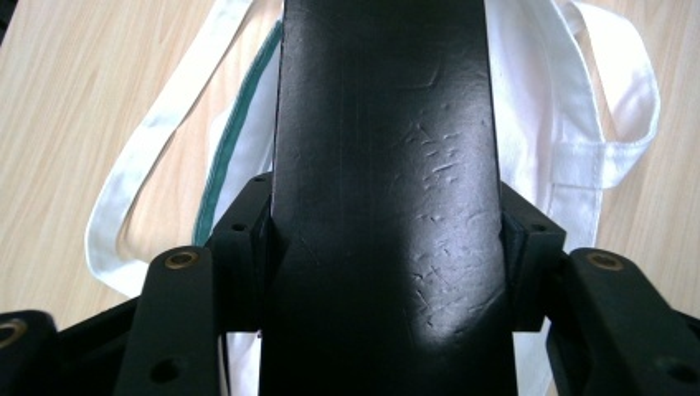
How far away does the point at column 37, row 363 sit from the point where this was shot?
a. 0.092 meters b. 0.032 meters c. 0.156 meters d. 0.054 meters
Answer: d. 0.054 meters
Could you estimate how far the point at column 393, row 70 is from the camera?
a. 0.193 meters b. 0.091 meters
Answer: b. 0.091 meters
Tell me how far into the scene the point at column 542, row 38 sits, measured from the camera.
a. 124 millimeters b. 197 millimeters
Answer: b. 197 millimeters
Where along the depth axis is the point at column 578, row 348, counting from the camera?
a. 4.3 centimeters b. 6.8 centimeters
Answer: b. 6.8 centimeters
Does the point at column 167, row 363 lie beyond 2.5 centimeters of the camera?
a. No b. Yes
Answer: b. Yes
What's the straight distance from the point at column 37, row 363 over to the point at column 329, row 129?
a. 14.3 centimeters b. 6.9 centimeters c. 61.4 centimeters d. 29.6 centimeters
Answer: b. 6.9 centimeters
